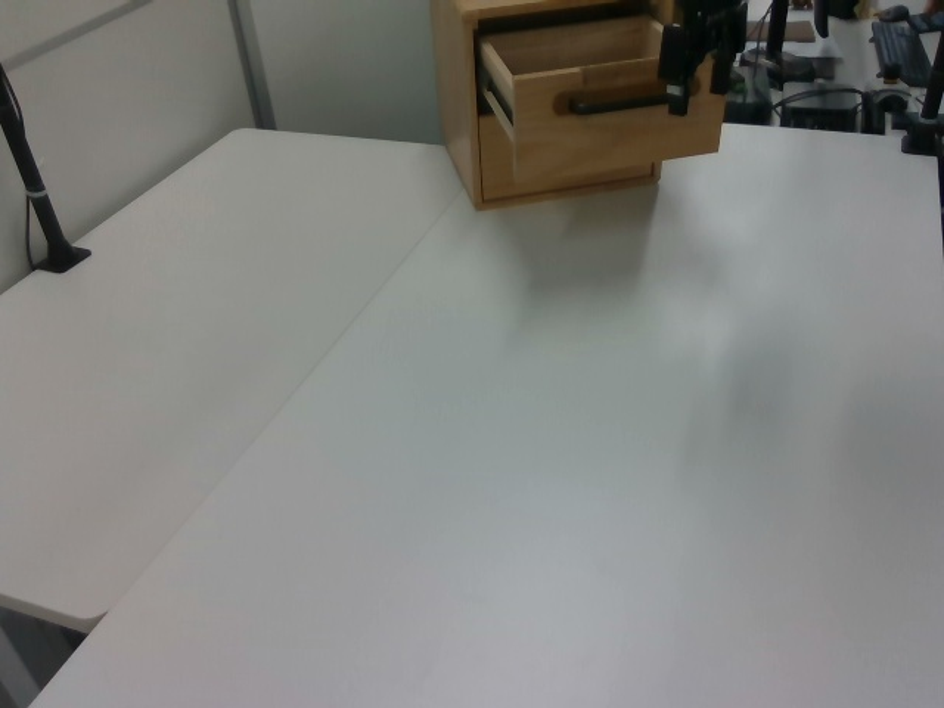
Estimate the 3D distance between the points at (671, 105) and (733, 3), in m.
0.125
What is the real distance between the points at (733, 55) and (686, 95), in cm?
10.0
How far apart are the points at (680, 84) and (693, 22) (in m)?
0.067
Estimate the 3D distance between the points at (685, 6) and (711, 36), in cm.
4.5
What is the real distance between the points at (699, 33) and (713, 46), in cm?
3.9
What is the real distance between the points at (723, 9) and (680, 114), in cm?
12.1
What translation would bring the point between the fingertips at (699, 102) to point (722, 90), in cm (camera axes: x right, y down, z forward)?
3.2, -2.0, 2.0
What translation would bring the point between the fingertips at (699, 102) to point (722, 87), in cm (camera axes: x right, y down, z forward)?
3.2, -2.3, 1.9
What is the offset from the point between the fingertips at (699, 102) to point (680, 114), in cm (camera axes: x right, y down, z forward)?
-3.1, 2.3, -3.2
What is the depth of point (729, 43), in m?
1.052
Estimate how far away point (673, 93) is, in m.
1.037
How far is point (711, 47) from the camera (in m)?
1.038
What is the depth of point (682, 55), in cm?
99.5
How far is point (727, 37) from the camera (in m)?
1.045
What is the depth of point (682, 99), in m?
1.039
